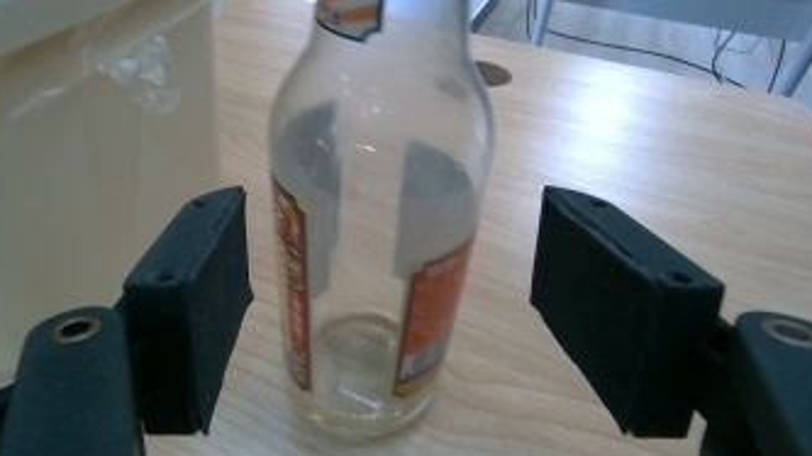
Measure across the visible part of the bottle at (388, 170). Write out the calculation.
Real span: about 5.6 cm
Edge pixels: (271, 170), (488, 170)
Span in pixels = 488 - 271 = 217 px
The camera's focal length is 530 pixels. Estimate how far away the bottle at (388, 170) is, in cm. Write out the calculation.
Depth = focal length * real span / span in pixels = 530 * 5.6 / 217 = 13.7 cm
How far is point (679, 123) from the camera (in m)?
0.390
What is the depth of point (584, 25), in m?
2.171
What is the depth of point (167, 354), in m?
0.071
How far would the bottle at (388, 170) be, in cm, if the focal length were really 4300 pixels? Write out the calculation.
Depth = focal length * real span / span in pixels = 4300 * 5.6 / 217 = 111.0 cm
